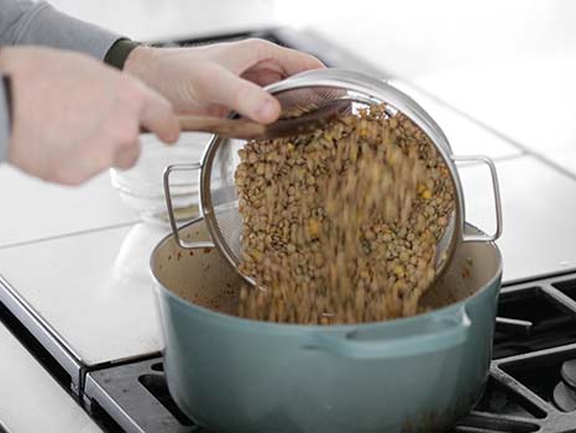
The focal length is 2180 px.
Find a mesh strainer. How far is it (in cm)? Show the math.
Location: (309, 100)
Edge pixels: (163, 177), (490, 160)
Size in pixels = sqrt((490 - 163)**2 + (177 - 160)**2) = 327 px
Physical size ~ 25.0 cm
Distance from the camera = focal length * physical size / size in pixels = 2180 * 25.0 / 327 = 166.7 cm
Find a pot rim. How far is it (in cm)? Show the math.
Location: (309, 325)
Edge pixels: (156, 288), (497, 286)
Size in pixels = sqrt((497 - 156)**2 + (288 - 286)**2) = 341 px
Physical size ~ 23.5 cm
Distance from the camera = focal length * physical size / size in pixels = 2180 * 23.5 / 341 = 150.2 cm
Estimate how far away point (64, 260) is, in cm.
193.6
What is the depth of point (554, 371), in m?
1.736
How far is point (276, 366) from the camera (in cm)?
150.4
